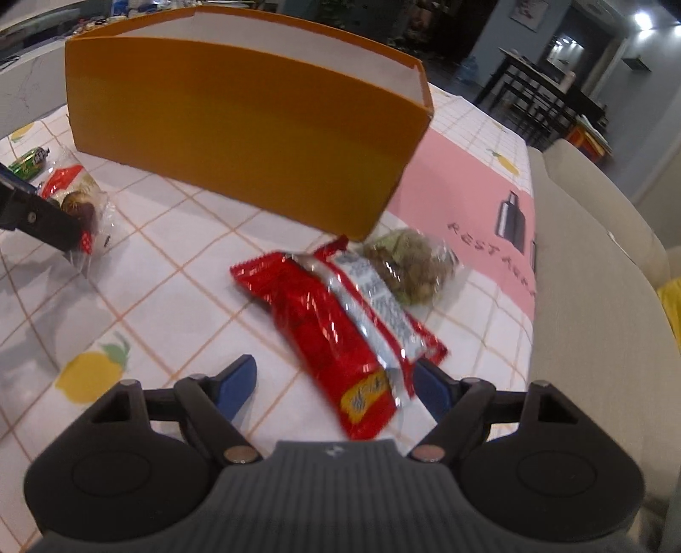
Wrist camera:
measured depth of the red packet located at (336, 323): 16.7 centimetres
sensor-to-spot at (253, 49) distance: 14.1 centimetres
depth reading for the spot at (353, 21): 228.0 centimetres
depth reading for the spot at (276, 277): 17.9 centimetres
